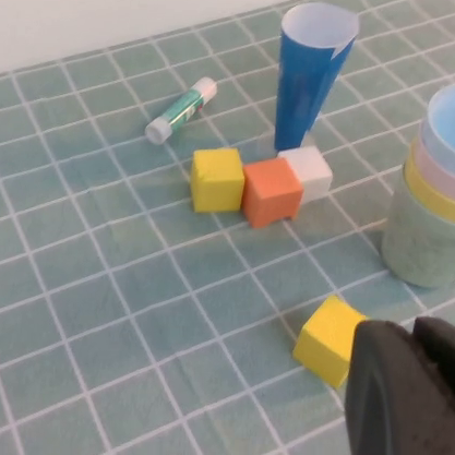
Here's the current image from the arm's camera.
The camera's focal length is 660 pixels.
Prompt: In top-left-origin pixel coordinates, would checking whether the y of the orange block seen at 274,190 is below the y of the yellow block seen at 325,340 numerically return true? Answer in JSON.
Response: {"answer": "yes"}

Prompt: Would the test x > width / 2 evaluate to true for the yellow block seen at 325,340? Answer in JSON.
Response: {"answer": "yes"}

Prompt: Of right or left, which half of the picture contains the yellow block seen at 325,340? Answer in JSON.
Response: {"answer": "right"}

